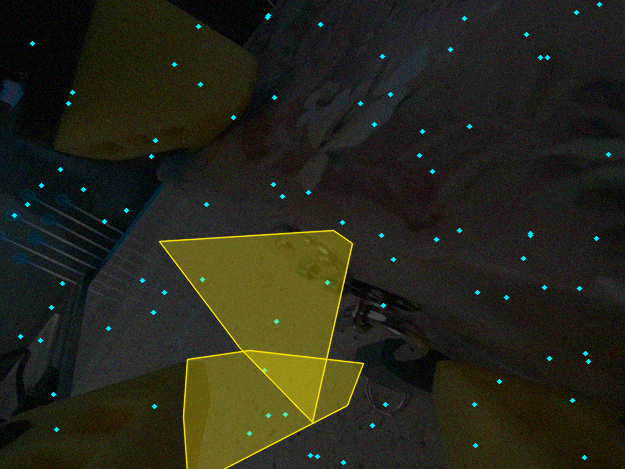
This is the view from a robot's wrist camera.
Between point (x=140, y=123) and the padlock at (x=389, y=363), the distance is 10 centimeters.
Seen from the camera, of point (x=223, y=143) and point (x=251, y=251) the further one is point (x=251, y=251).
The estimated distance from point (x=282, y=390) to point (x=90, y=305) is 42 centimeters.
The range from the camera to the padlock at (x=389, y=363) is 11 centimeters.
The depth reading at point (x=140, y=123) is 11 centimeters.
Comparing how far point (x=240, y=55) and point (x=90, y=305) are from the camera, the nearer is point (x=240, y=55).
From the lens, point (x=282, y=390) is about 17 centimeters away.
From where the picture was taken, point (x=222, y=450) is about 17 centimeters away.
